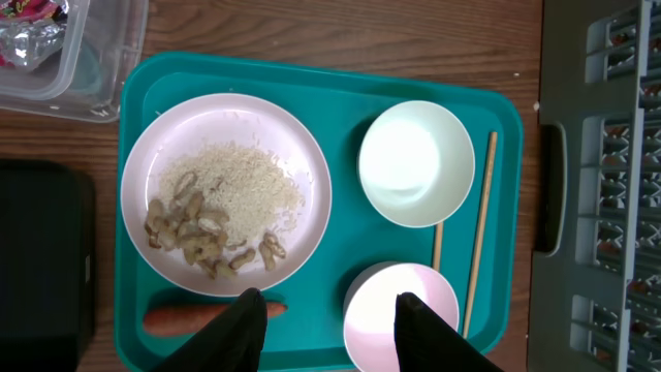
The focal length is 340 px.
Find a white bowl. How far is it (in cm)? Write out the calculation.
Position in the image: (416, 156)
Opposite edges: (416, 101), (416, 226)
Apparent size = 226 - 101 = 125 px
True size ≈ 12.0 cm
Distance = focal length × true size / apparent size = 340 × 12.0 / 125 = 32.6 cm
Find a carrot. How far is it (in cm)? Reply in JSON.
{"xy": [170, 320], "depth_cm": 29.6}
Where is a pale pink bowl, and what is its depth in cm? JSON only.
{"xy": [396, 277], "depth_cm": 35.9}
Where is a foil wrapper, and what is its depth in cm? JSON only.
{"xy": [33, 19], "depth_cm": 26.8}
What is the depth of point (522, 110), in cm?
39.5
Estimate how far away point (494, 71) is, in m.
0.383
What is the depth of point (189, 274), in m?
0.309
